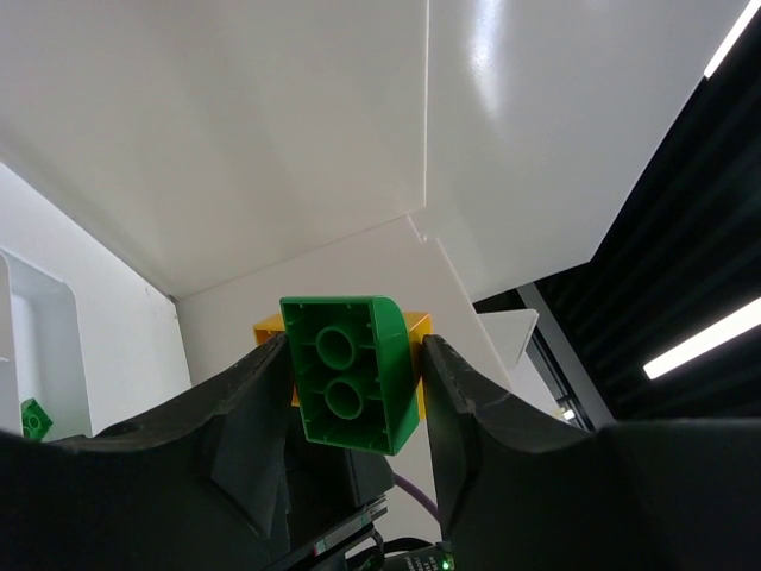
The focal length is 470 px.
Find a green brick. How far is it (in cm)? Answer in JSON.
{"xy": [345, 375], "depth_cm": 13.3}
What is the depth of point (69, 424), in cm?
42.5
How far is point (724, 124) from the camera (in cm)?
184.6
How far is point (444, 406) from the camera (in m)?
0.105
